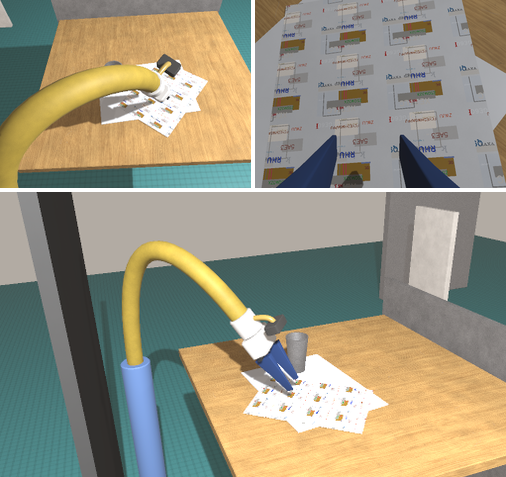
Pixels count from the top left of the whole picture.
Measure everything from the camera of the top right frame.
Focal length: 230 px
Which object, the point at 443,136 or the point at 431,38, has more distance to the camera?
The point at 431,38
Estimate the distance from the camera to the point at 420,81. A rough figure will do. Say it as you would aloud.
Twenty-three centimetres
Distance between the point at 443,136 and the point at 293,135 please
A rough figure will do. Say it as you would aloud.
Fourteen centimetres
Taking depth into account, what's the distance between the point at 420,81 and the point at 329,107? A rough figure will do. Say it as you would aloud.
Nine centimetres
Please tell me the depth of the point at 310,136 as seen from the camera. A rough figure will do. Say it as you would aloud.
Twenty-two centimetres
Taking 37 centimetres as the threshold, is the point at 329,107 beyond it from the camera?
No
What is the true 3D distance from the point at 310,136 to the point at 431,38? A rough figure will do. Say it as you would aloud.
Sixteen centimetres
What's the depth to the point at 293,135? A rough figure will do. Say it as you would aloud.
Twenty-three centimetres
